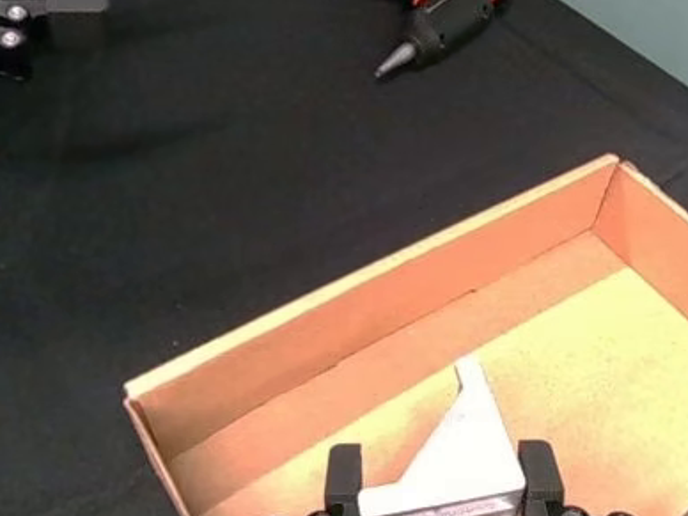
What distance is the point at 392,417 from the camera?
0.236 metres

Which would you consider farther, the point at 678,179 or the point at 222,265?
the point at 678,179

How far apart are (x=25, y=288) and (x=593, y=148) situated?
258mm

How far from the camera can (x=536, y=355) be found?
0.254 m

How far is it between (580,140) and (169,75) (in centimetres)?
20.8

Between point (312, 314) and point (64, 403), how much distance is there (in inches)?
3.49

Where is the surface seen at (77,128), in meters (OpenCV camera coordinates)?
(-0.122, -0.059, 0.324)

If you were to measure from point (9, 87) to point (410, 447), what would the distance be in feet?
0.841

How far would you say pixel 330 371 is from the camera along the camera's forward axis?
246mm

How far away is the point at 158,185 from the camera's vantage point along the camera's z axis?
0.994 ft

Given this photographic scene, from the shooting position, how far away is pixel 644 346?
0.848ft

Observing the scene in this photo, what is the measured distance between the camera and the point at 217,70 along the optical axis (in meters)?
0.358

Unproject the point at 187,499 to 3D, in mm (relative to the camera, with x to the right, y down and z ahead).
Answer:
(-47, 72, 216)

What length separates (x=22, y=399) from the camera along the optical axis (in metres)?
0.237

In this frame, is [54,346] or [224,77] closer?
[54,346]

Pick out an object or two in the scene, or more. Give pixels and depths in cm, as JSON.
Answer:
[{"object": "angle iron", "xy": [445, 465], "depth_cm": 15.1}]

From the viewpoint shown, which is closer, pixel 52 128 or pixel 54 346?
pixel 54 346

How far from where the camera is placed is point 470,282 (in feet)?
0.873
